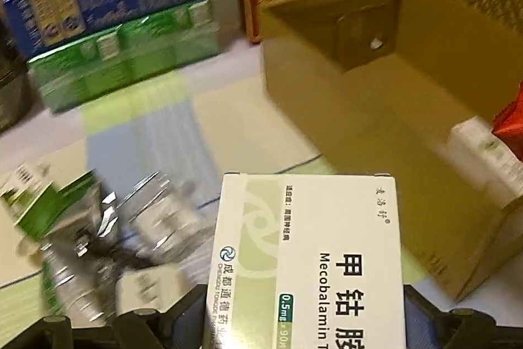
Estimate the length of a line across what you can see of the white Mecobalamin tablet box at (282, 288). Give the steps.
Actual size ~ 6.8 cm
Edges: (208, 285), (403, 295)
Apparent size = sqrt((403 - 208)**2 + (295 - 285)**2) = 195 px
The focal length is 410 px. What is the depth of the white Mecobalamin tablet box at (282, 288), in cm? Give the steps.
Distance from the camera = focal length * actual size / apparent size = 410 * 6.8 / 195 = 14.3 cm
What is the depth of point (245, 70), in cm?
55.2
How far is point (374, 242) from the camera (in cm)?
14.8
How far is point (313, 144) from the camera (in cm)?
44.5
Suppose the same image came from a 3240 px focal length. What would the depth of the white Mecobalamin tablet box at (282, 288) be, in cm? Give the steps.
Distance from the camera = focal length * actual size / apparent size = 3240 * 6.8 / 195 = 113.0 cm
